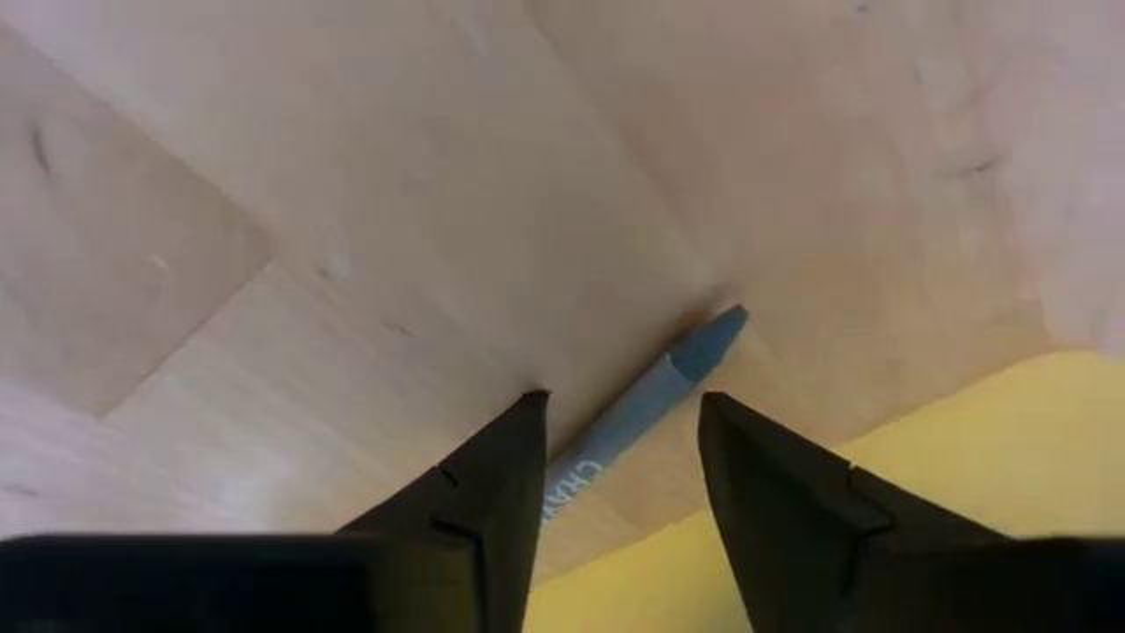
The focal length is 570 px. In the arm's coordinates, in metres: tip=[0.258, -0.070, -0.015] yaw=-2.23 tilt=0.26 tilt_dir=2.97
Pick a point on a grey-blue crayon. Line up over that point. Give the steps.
Grey-blue crayon: at (660, 384)
Where the gripper would land: (621, 416)
Offset right in the image ≈ 0.005 m
Offset up in the image ≈ 0.011 m
Image right, in the arm's axes = (cos(yaw), sin(yaw)) = (cos(-2.23), sin(-2.23)) = (-0.612, -0.790)
Image up, in the arm's axes = (-sin(yaw), cos(yaw)) = (0.790, -0.612)
Move = offset right × image right + offset up × image up = 0.005 × (-0.612, -0.790) + 0.011 × (0.790, -0.612) = (0.006, -0.011) m
New position = tip + move = (0.258, -0.070) + (0.006, -0.011) = (0.264, -0.081) m
Length of the move = √(0.006² + (-0.011)²) = 0.013 m
Lined up before moving (within 0.02 m)? 0.013 < 0.02, so yes
